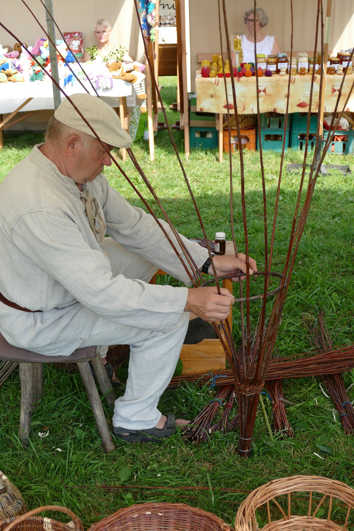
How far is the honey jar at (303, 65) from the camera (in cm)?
593.8
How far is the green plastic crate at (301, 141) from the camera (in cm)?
659.0
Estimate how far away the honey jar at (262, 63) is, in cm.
623.8
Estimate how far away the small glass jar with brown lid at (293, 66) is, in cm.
602.3
